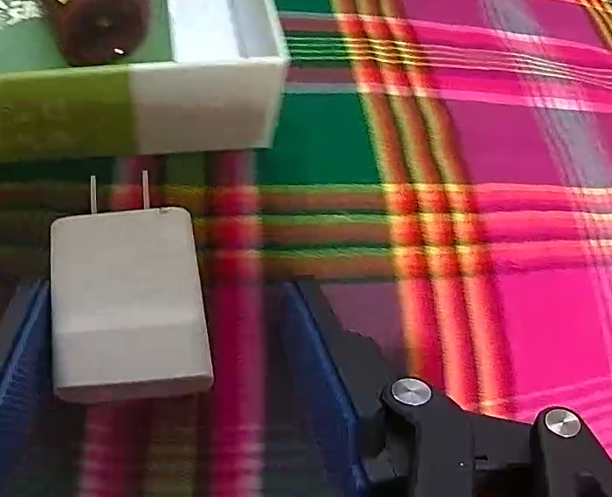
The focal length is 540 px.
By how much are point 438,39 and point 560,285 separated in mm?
101

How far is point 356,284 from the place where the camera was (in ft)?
0.453

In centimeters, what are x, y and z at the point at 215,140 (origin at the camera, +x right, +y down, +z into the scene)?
(-2.4, -2.9, 14.2)

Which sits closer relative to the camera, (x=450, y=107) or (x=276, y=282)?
(x=276, y=282)

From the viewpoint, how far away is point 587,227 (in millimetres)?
163

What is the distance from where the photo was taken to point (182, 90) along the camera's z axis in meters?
0.122

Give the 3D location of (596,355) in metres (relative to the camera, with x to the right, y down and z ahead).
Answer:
(0.089, 0.035, 0.142)

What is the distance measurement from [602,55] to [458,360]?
170mm

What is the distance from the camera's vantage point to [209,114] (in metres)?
0.132

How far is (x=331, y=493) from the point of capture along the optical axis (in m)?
0.114

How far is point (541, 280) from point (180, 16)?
0.480ft

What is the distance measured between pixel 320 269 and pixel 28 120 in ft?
0.273

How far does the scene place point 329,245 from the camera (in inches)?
5.57

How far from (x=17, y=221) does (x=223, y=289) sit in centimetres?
5.7

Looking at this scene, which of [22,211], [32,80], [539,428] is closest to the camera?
[539,428]

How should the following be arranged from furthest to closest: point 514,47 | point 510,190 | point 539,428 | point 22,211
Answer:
point 514,47
point 510,190
point 22,211
point 539,428

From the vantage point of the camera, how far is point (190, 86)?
0.122 metres

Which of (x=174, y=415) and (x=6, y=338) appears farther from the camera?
(x=174, y=415)

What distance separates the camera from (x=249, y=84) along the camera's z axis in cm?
12.6

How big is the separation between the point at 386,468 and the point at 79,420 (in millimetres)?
70

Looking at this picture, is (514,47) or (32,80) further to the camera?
(514,47)

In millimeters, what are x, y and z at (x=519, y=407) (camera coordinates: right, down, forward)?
(58, 43, 131)

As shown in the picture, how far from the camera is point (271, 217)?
14.2 centimetres
